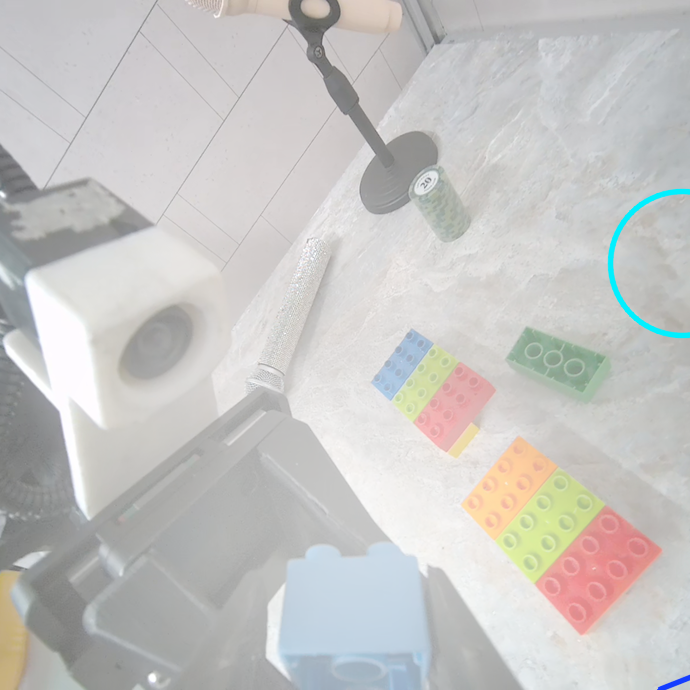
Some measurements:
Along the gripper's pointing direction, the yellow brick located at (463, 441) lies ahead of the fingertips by 21 cm.
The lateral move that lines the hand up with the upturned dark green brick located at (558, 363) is 17 cm to the right.
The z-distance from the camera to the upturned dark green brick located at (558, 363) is 31 cm.
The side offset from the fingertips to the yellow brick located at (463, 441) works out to 11 cm to the right.
